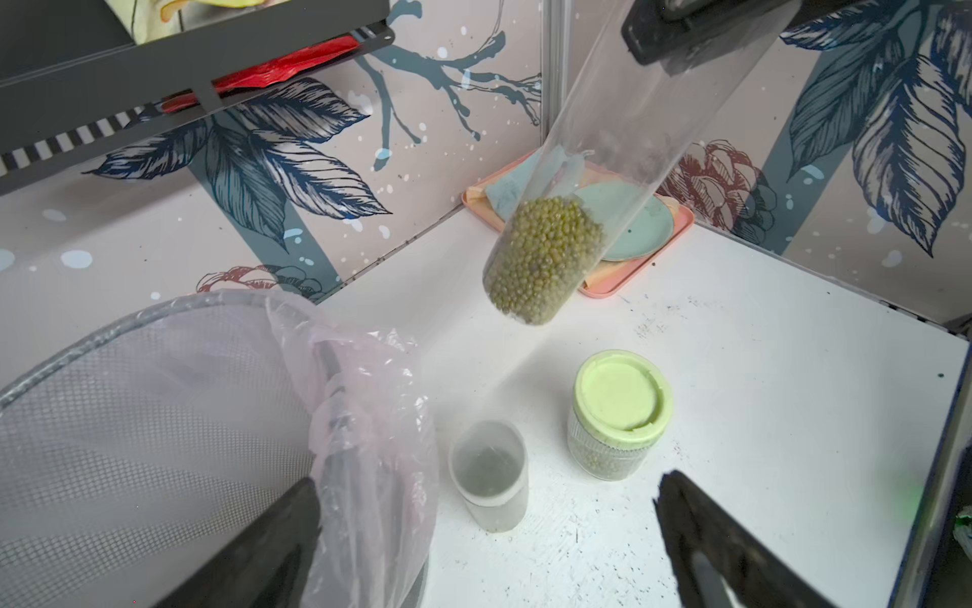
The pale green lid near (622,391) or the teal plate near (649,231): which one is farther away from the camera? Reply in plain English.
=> The farther one is the teal plate.
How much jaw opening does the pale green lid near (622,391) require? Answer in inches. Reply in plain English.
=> About 3.0 inches, judging by the image.
